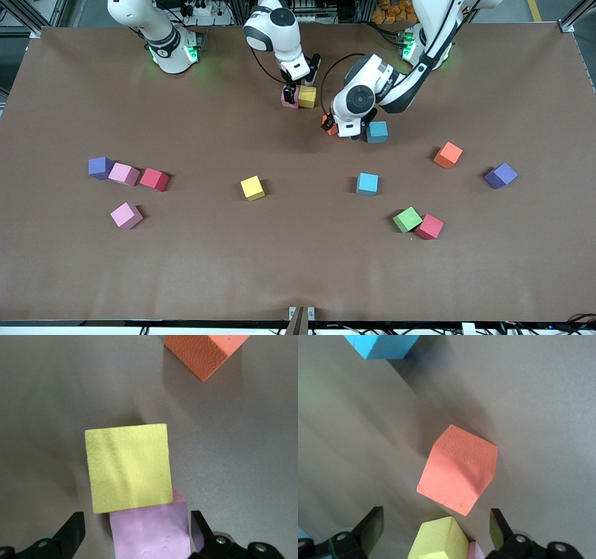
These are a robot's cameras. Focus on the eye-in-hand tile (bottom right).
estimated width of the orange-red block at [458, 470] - 6 cm
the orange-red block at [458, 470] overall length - 8 cm
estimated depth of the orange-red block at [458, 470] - 16 cm
